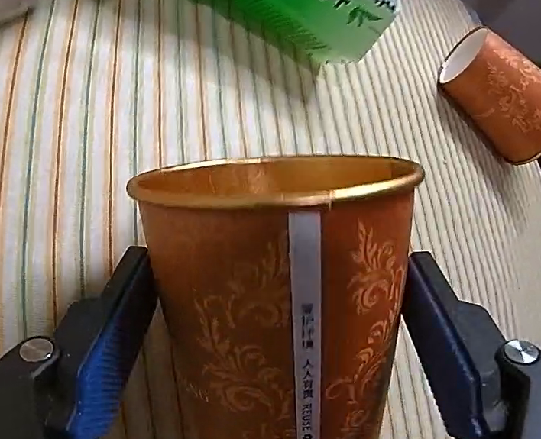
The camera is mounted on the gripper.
how far the surface at (82, 123) from the surface at (97, 24)
[centimeters] A rough figure will do.
5 centimeters
how far the surface at (30, 104) from the surface at (137, 161)
[centimeters] A rough figure will do.
4 centimeters
how far the surface at (328, 280) from the surface at (30, 276)
[centimeters] A rough figure will do.
9 centimeters
What is the distance between the camera and the surface at (328, 280) (centimeters)? A rough figure will do.
9 centimeters
Less than 12 centimeters from the camera: is that where the surface at (137, 161) is?
nope
